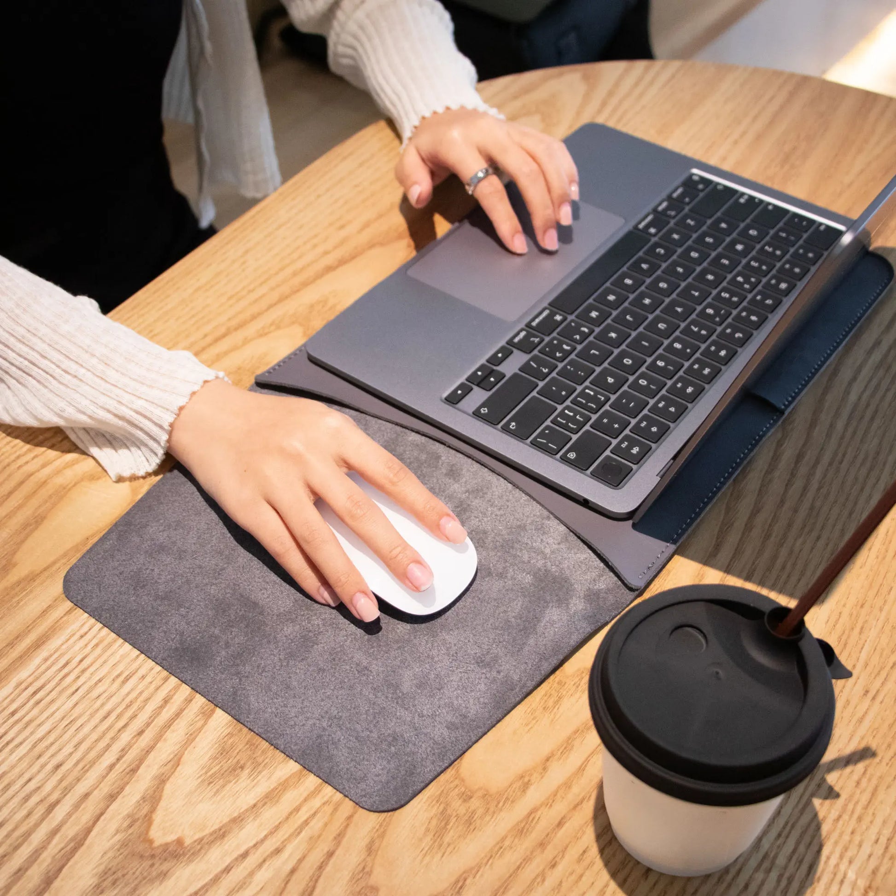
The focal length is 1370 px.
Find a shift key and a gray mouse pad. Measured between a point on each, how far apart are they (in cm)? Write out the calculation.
Shift key: pixel (504, 398), depth ≈ 79.6 cm
Gray mouse pad: pixel (346, 662), depth ≈ 70.0 cm
Offset across the image ≈ 16.3 cm
Depth offset = 79.6 - 70.0 = 9.6 cm
Total distance = sqrt(offset across the image^2 + depth offset^2) = sqrt(16.3^2 + 9.6^2) = 18.9 cm
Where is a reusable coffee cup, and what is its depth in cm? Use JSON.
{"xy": [707, 722], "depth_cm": 56.2}
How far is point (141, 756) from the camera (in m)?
0.681
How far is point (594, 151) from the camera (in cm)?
99.4
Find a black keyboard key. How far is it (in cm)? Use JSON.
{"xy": [599, 272], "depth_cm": 87.4}
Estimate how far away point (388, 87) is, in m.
1.038
